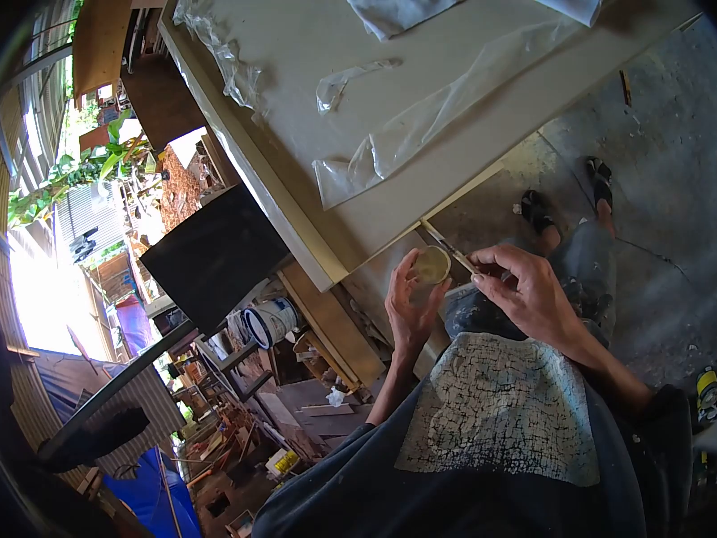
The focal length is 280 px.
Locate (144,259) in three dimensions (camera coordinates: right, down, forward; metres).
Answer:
(-0.883, -0.041, 0.878)

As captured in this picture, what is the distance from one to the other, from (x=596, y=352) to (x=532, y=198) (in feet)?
3.24

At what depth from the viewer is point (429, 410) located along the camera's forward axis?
23.6 centimetres

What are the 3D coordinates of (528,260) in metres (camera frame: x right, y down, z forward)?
(0.164, -0.008, 0.230)

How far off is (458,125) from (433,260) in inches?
12.05

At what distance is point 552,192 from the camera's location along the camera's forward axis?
36.13 inches

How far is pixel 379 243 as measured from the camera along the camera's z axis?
0.17 m

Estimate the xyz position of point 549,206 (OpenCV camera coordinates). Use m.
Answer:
(0.804, -0.271, 0.935)

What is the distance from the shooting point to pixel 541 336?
217 millimetres

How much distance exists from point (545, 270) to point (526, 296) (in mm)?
32

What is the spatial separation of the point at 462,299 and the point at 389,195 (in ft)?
1.43

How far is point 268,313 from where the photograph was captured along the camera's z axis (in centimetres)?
117.1

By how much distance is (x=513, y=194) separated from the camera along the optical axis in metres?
1.04

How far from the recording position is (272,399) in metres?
2.55

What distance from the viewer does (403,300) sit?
1.296 ft

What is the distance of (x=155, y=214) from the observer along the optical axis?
2.34m
